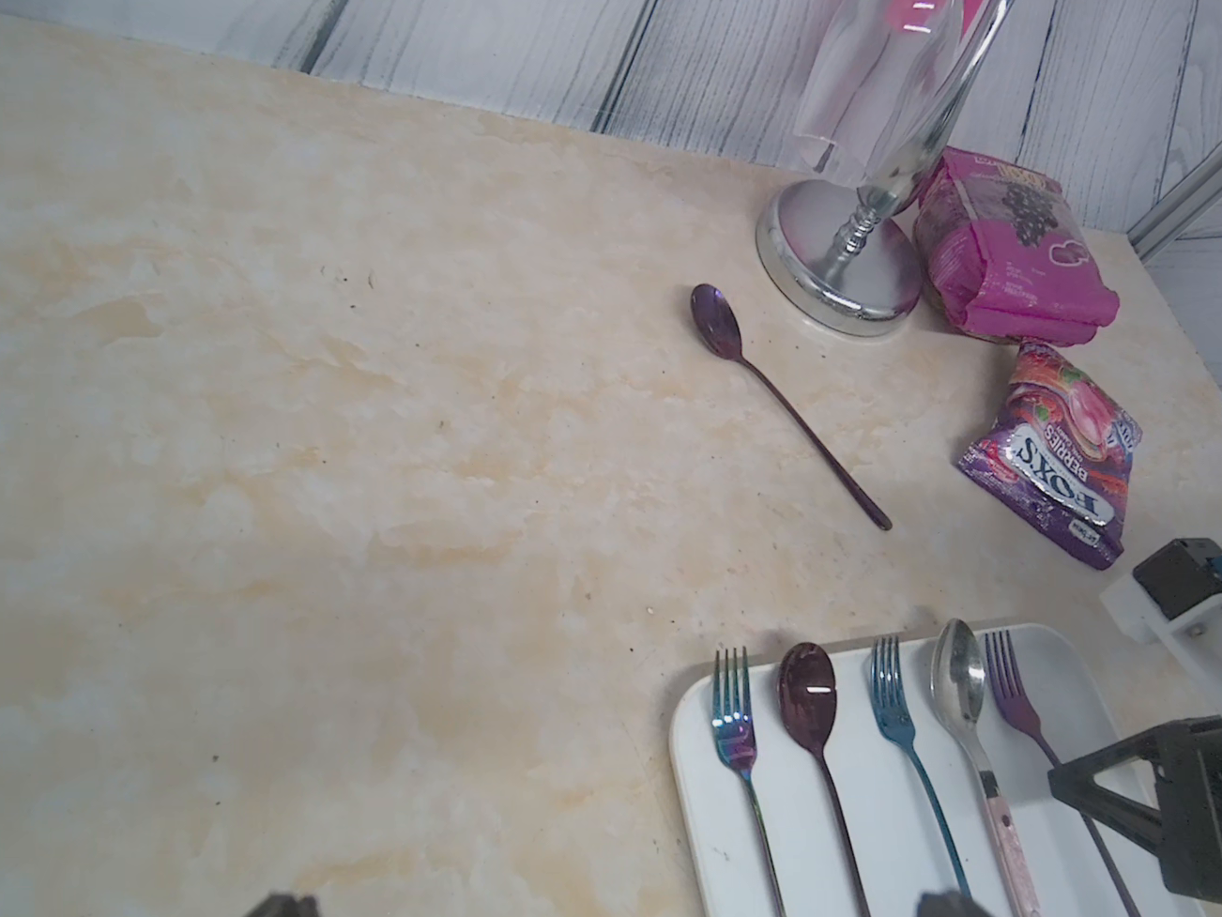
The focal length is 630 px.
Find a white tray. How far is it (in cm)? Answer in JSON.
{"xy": [897, 838], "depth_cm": 33.0}
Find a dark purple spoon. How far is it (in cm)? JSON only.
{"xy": [716, 322], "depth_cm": 42.9}
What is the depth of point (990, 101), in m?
0.583
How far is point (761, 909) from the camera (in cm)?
29.4
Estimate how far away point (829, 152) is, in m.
0.445
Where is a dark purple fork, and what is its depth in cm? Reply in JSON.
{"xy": [998, 643], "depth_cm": 39.6}
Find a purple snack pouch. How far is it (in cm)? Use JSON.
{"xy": [1010, 267], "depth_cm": 48.1}
